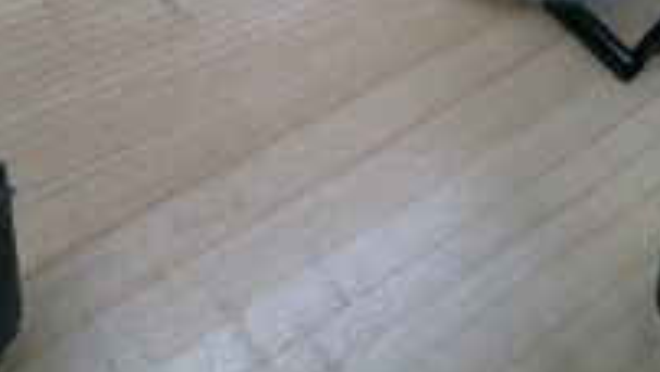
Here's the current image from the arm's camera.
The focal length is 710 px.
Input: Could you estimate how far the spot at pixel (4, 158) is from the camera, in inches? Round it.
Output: 5 in
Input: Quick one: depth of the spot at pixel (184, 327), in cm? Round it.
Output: 11 cm
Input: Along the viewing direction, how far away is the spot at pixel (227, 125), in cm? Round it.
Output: 13 cm
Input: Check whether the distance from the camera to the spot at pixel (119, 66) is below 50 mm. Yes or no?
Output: no
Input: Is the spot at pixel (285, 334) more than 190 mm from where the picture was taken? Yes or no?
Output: no
